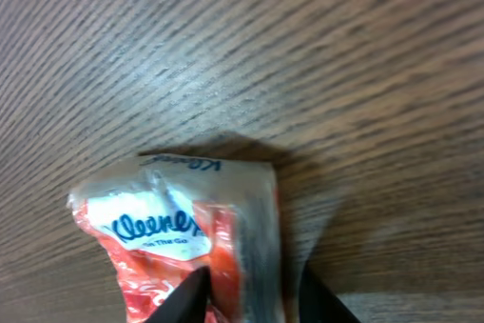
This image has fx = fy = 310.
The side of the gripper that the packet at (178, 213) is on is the left.
